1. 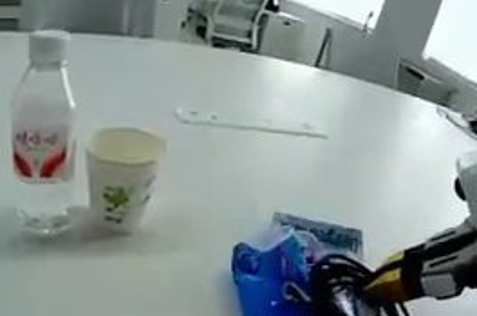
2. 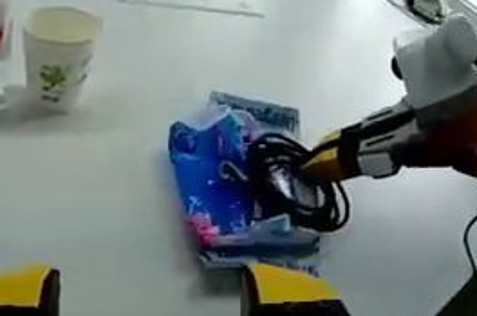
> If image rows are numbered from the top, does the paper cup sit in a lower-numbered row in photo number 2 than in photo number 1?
Yes.
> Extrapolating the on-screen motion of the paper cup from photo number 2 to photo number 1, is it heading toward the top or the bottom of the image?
The bottom.
